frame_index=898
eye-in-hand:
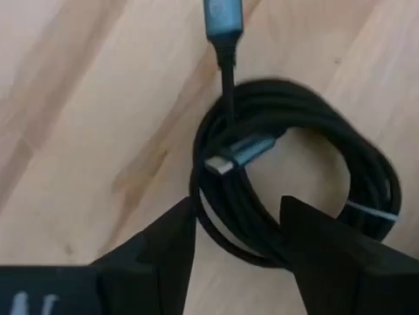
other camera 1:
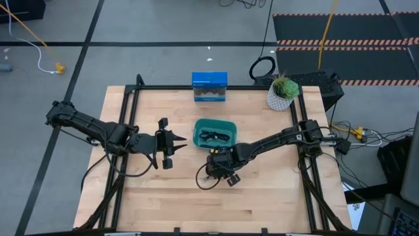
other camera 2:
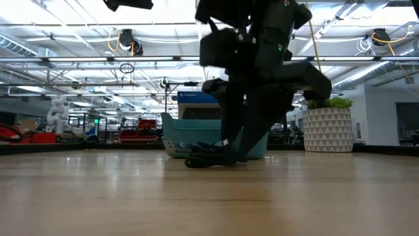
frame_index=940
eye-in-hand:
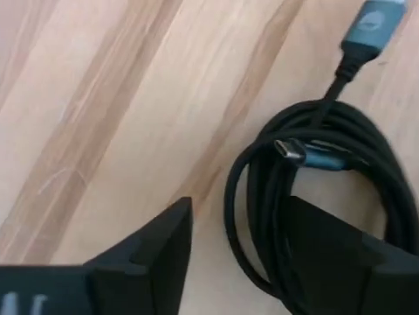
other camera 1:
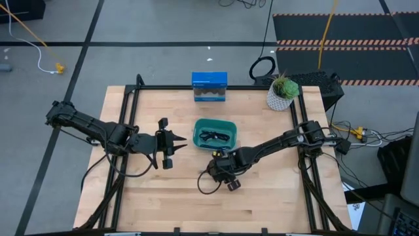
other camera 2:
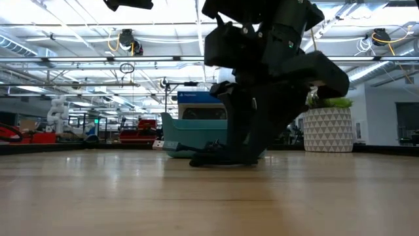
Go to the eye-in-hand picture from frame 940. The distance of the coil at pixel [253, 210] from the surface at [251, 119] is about 38 mm.
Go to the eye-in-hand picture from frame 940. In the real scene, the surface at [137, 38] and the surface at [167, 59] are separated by 15 mm, point to point.
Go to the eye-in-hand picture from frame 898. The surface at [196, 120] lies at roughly 122 mm from the camera.
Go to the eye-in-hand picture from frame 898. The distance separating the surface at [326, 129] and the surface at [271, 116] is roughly 23 mm.
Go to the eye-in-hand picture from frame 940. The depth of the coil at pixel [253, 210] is 108 mm.
